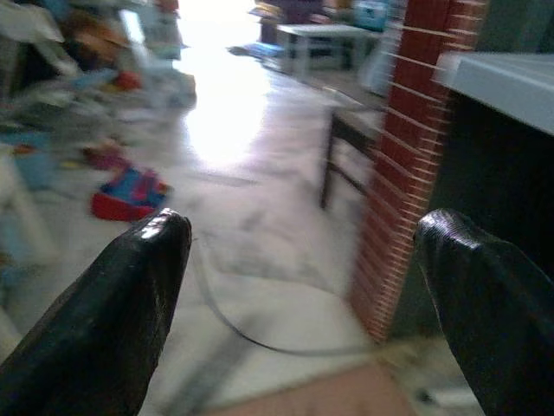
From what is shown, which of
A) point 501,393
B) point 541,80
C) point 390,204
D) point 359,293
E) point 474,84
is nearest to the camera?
point 501,393

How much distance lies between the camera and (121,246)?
73mm

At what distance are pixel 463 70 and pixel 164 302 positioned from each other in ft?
1.670

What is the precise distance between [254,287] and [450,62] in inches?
30.06

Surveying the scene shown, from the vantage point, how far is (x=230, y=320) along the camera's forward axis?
931 millimetres

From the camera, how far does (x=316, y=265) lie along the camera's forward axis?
43.71 inches

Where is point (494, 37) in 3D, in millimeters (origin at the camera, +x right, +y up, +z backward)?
(305, 233, -492)

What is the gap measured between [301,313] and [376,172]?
1.448 feet

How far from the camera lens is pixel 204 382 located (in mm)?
811

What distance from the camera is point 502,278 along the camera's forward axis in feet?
0.218

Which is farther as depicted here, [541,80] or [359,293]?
[359,293]

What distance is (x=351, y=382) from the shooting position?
2.662 ft

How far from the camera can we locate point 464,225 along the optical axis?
0.083 metres

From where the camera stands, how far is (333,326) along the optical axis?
36.44 inches

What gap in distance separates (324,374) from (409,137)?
0.572m

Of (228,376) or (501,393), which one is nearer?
(501,393)

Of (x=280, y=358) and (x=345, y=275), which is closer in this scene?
(x=280, y=358)

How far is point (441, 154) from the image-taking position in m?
0.592

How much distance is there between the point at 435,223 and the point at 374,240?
74.6 cm

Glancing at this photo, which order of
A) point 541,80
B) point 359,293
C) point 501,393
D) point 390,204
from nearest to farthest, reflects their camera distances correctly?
point 501,393, point 541,80, point 390,204, point 359,293

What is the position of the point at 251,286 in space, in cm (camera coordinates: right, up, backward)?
(-7.7, -24.2, -102.8)

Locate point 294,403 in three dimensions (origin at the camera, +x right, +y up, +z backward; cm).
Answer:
(3.8, -44.6, -78.2)

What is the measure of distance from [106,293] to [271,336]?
898mm
